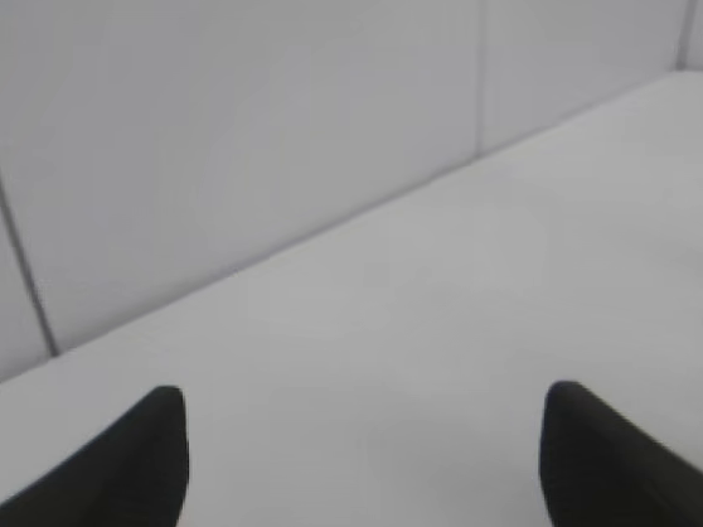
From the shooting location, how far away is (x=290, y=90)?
43.5 centimetres

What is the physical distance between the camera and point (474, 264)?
0.42 m

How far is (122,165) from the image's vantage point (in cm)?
37.7

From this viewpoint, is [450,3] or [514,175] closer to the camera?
[450,3]

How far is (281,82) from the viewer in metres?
0.43

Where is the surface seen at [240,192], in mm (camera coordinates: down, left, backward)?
(-51, 79, -439)

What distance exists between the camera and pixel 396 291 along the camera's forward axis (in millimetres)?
402

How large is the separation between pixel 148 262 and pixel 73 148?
0.09 meters

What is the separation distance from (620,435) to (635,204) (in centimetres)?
43.0

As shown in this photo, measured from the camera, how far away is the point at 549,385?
1.026 feet

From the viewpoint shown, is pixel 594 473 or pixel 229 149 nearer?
pixel 594 473

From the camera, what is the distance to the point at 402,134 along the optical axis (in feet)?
1.72

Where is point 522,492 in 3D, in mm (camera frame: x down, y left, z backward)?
(93, -70, -258)

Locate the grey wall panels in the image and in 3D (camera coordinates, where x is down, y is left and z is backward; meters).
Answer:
(200, 130), at (-0.087, 0.098, -0.401)

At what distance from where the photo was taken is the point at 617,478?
3.54 inches

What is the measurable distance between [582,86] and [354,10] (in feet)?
1.11

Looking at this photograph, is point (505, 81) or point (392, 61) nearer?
point (392, 61)

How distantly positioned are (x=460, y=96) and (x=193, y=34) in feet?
0.86
